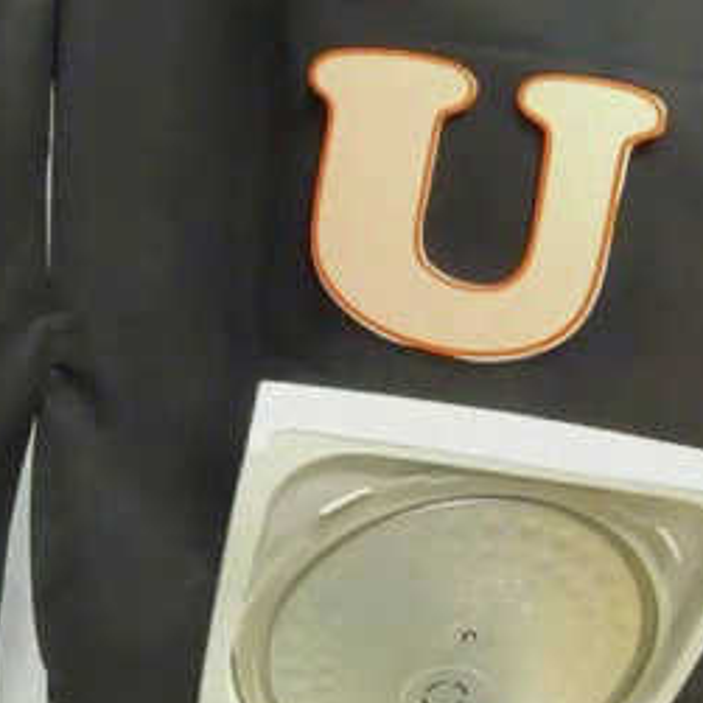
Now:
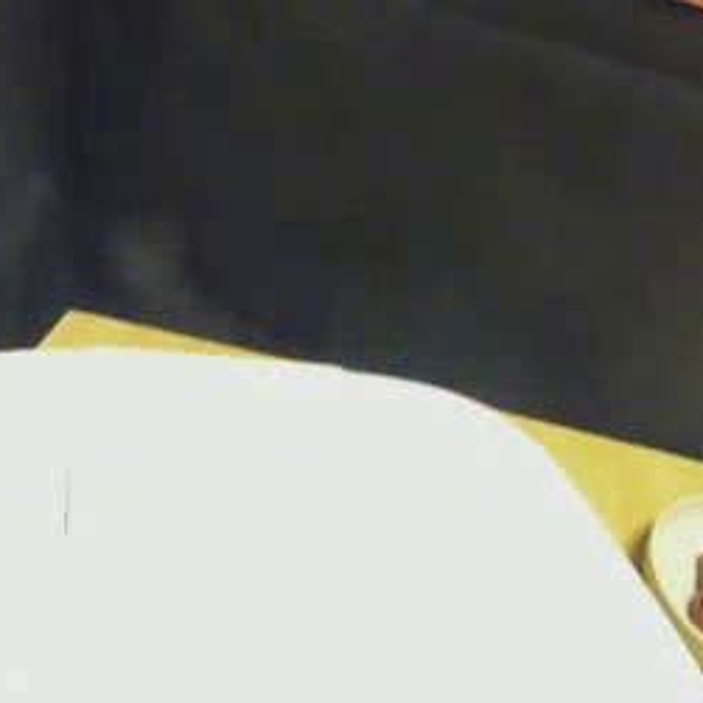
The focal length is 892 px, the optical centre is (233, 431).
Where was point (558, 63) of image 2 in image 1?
hidden
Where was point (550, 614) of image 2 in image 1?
out of view
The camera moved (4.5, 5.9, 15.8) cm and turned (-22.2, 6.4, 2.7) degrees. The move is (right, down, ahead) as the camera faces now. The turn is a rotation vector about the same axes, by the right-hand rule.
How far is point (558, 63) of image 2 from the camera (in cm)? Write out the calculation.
Match in image 1: hidden, so can't triangulate
Depth ~ 60.5 cm
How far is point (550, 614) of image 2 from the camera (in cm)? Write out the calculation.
Match in image 1: out of view, so can't triangulate
Depth ~ 21.8 cm
